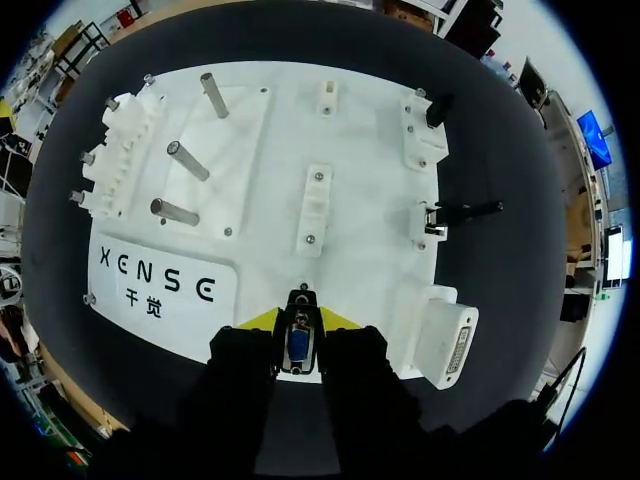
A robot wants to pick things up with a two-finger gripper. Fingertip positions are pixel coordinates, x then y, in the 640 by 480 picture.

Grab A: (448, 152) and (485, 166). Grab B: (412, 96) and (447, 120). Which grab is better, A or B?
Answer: B

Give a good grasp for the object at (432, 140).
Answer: [[399, 113], [453, 123]]

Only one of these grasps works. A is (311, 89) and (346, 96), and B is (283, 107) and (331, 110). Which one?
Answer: A

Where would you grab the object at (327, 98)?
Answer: [[304, 95], [349, 98]]

